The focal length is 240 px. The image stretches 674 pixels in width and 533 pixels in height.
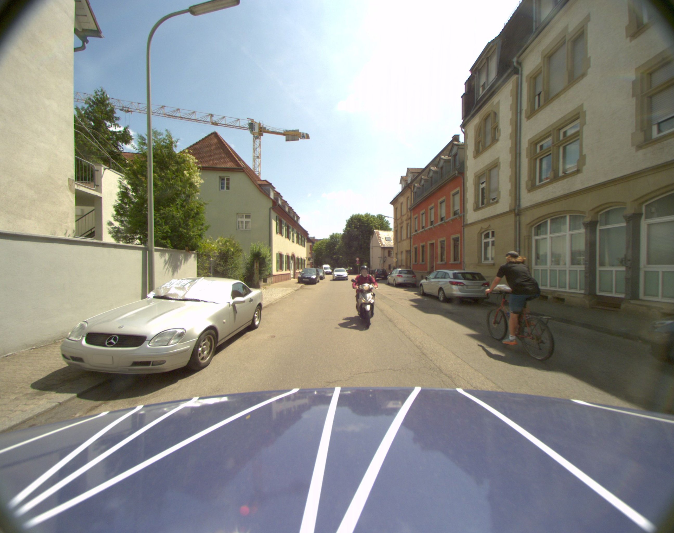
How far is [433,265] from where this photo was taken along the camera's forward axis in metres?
22.5

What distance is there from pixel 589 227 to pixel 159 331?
1232 centimetres

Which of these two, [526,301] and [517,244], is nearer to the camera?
[526,301]

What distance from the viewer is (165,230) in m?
7.57

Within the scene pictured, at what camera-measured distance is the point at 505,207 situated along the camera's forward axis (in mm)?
11903

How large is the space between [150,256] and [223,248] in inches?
196

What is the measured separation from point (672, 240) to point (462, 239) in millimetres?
10079

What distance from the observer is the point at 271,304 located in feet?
35.6

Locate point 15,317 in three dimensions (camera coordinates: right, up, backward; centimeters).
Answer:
(-528, -78, -387)

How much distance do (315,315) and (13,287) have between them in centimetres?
647

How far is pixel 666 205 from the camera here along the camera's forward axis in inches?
272

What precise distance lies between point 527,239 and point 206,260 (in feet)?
46.7

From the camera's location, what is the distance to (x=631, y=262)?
23.0ft

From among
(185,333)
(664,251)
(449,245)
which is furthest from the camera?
(449,245)

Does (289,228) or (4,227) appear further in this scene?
(289,228)

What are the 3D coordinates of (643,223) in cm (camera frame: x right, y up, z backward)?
(885, 131, -686)

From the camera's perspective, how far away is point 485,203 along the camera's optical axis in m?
13.7

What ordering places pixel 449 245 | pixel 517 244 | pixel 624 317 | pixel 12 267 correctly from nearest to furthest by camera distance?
pixel 12 267, pixel 624 317, pixel 517 244, pixel 449 245

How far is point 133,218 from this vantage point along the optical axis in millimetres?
7379

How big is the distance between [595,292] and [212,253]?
14480 millimetres

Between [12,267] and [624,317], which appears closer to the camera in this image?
[12,267]

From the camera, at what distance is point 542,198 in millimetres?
9986

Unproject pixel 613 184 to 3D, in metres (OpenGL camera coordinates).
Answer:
(8.62, 2.66, -7.43)
